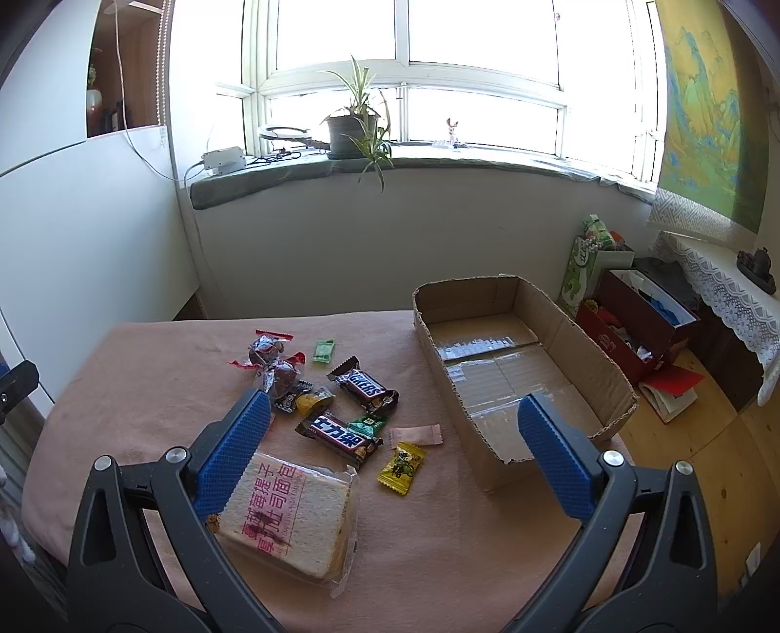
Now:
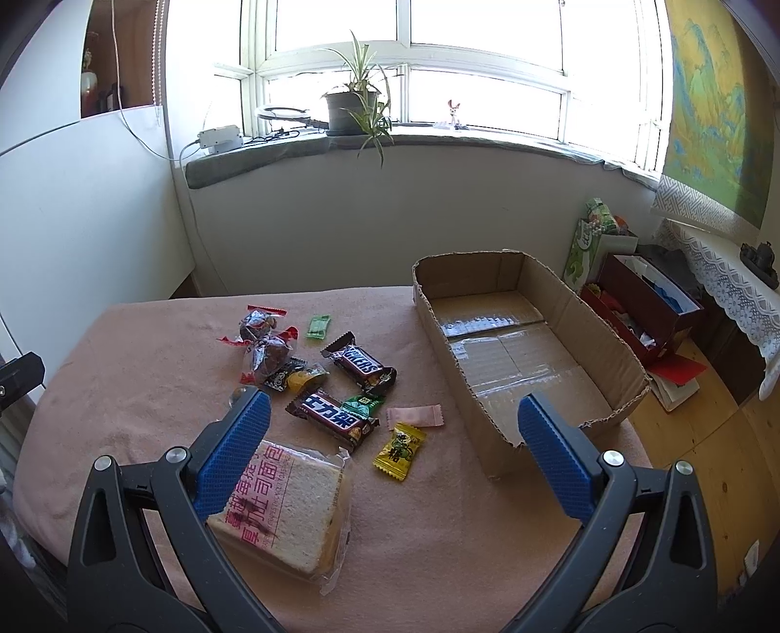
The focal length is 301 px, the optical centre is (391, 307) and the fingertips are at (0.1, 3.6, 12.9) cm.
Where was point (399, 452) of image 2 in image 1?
[402, 468]
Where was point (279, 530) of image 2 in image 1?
[292, 539]
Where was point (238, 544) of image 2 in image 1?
[252, 553]
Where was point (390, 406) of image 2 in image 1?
[392, 426]
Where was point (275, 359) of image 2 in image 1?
[284, 382]
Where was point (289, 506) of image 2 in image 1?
[301, 518]
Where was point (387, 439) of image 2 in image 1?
[390, 457]
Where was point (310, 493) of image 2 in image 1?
[320, 506]
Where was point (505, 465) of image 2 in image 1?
[498, 479]
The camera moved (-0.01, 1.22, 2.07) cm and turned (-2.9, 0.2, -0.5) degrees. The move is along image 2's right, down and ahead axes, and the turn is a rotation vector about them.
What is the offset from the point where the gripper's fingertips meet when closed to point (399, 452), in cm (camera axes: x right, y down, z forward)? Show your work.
In image 1: (402, 468)
Lens distortion: too large to triangulate
Estimated depth ≈ 22.0 cm
Right of the camera ≈ 0.7 cm
Down from the camera ≈ 11.5 cm
From the fingertips = (right, down, depth) − fingertips = (0.7, 11.5, 22.0) − (0.1, 3.6, 12.9) = (0.6, 7.9, 9.1) cm
Between the fingers? no
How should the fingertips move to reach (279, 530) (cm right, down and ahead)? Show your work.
In image 1: (292, 539)
Lens distortion: too large to triangulate
Estimated depth ≈ 14.1 cm
Right of the camera ≈ -7.1 cm
Down from the camera ≈ 14.0 cm
From the fingertips = (right, down, depth) − fingertips = (-7.1, 14.0, 14.1) − (0.1, 3.6, 12.9) = (-7.2, 10.4, 1.2) cm
Between the fingers? no
